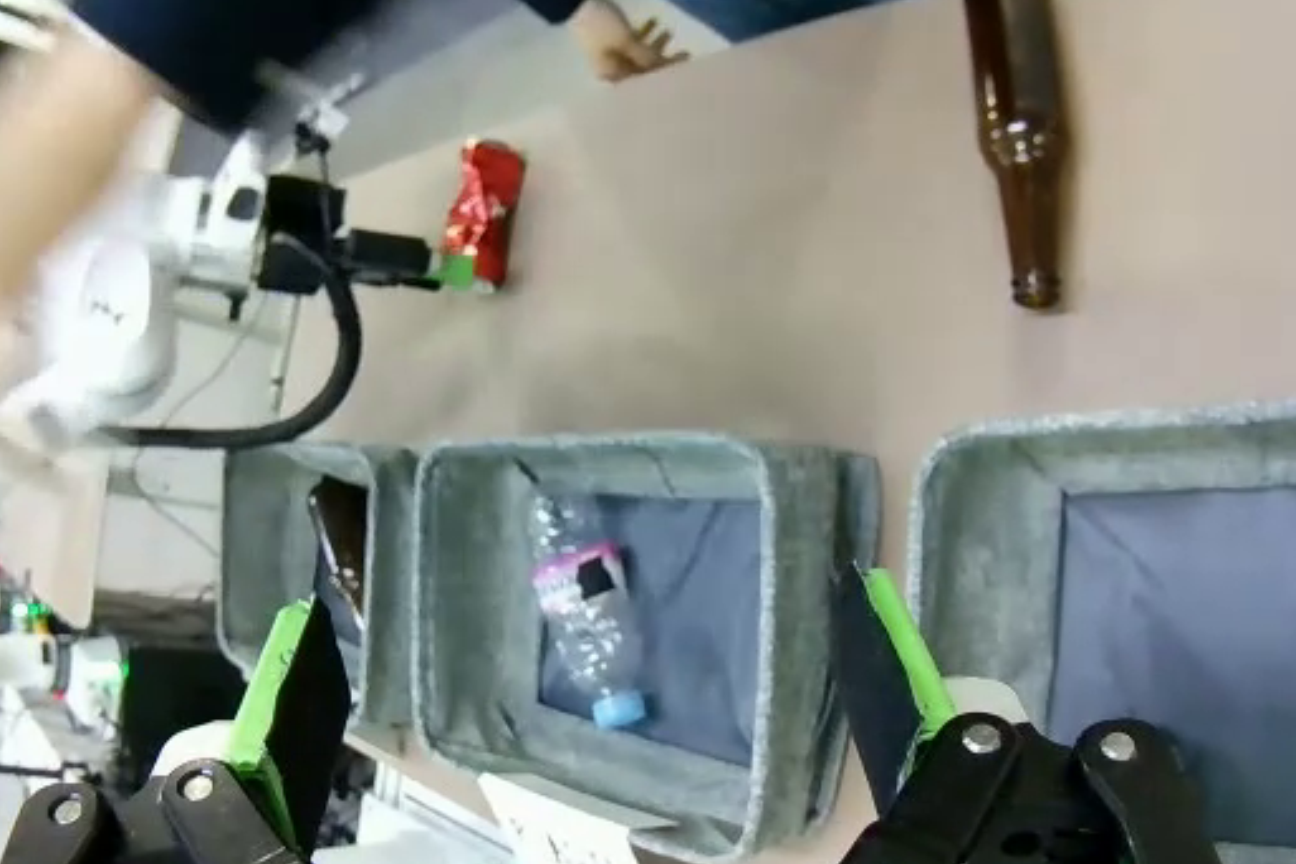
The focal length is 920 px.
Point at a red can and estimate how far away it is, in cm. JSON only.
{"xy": [486, 205], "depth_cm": 76.8}
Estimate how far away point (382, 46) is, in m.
2.99
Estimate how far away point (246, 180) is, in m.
0.64
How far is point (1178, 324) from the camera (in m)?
0.38
